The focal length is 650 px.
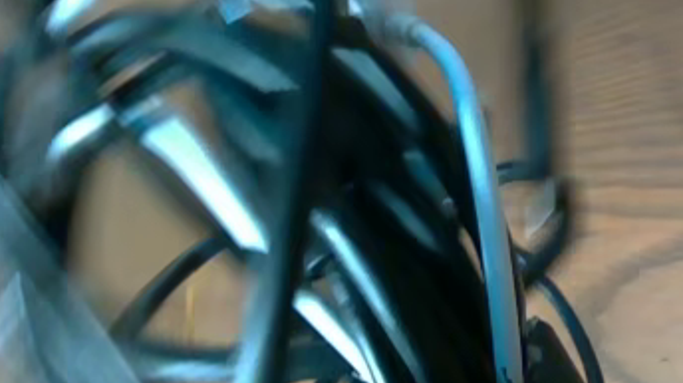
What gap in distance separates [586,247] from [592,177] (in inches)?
1.22

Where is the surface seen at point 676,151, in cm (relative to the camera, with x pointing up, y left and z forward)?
(1.5, -13.0, 23.3)

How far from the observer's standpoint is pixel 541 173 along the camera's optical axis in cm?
30.7

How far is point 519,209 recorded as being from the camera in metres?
0.321

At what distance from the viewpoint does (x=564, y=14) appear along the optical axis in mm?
300

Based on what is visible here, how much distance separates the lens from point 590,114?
0.911ft

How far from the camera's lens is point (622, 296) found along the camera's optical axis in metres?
0.254

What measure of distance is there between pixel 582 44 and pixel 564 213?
0.080m

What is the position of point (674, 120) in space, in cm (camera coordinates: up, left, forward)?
(2.8, -13.0, 23.5)

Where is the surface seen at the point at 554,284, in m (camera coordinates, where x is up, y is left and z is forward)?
(-0.044, -0.100, 0.293)

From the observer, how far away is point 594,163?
27.4 cm

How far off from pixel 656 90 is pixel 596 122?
1.36 inches

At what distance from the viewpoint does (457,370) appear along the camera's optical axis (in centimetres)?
7.9

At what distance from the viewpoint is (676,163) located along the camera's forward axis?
0.765 feet

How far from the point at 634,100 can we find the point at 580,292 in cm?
8.8

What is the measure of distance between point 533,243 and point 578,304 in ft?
0.137

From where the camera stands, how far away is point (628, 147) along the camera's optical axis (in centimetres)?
25.6
